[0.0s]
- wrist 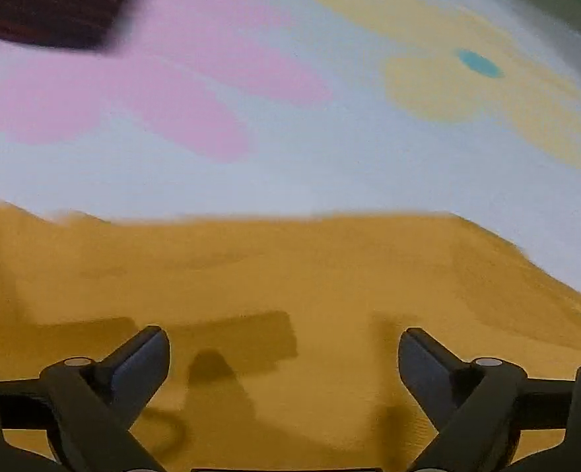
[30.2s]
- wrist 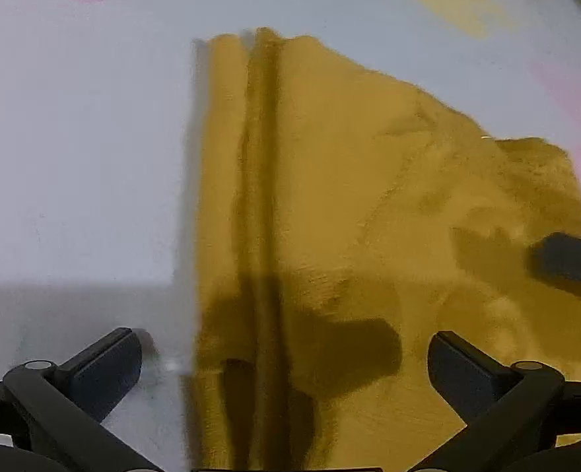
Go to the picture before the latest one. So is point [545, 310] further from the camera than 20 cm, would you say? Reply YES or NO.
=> YES
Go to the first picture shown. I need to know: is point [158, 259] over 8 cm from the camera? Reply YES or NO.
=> YES
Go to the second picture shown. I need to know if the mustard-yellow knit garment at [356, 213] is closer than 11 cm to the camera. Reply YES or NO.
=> NO
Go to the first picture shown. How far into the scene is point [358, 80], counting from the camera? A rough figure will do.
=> 33 cm
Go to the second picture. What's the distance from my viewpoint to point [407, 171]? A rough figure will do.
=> 21 cm
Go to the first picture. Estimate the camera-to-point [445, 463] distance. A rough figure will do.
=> 7 cm
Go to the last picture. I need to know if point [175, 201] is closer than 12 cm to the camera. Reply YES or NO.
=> NO
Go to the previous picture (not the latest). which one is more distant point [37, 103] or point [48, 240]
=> Point [37, 103]
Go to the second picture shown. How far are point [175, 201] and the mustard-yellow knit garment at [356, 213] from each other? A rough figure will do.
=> 7 cm
